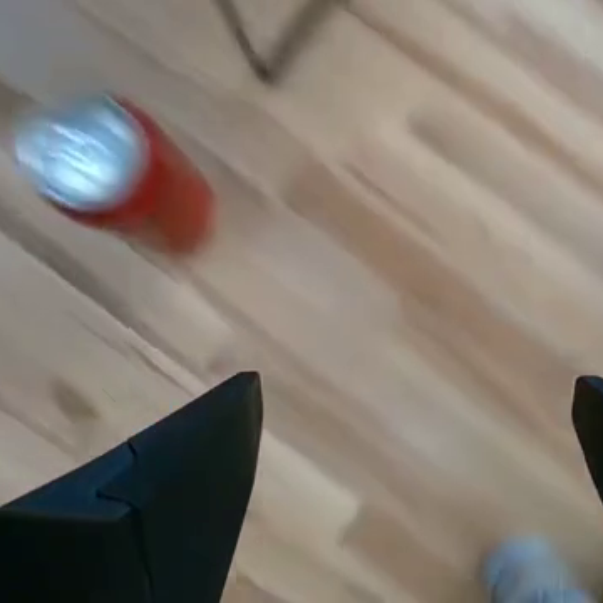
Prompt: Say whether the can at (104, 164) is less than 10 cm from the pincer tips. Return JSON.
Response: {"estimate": false}

